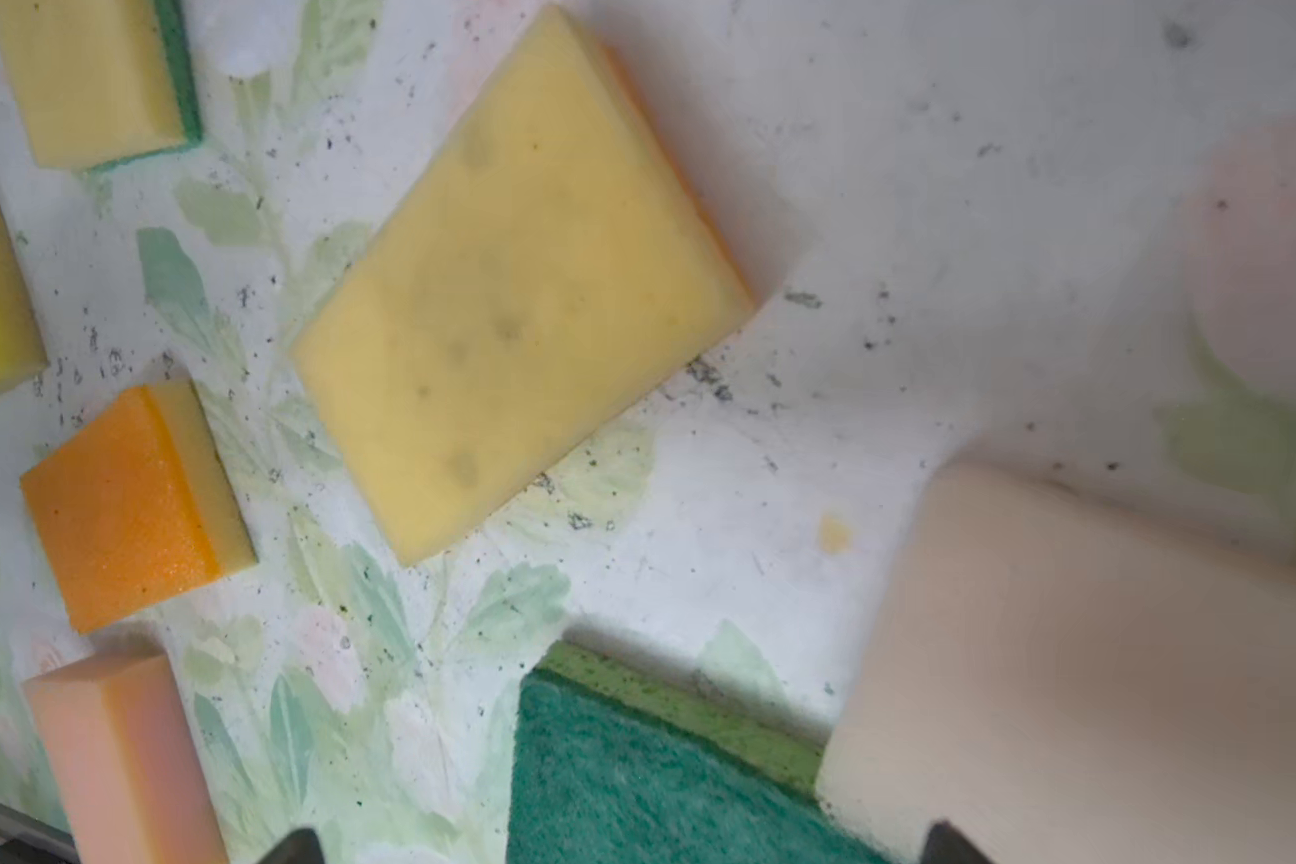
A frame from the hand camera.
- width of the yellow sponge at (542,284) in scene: 7 centimetres
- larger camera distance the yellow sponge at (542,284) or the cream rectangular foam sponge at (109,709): the cream rectangular foam sponge
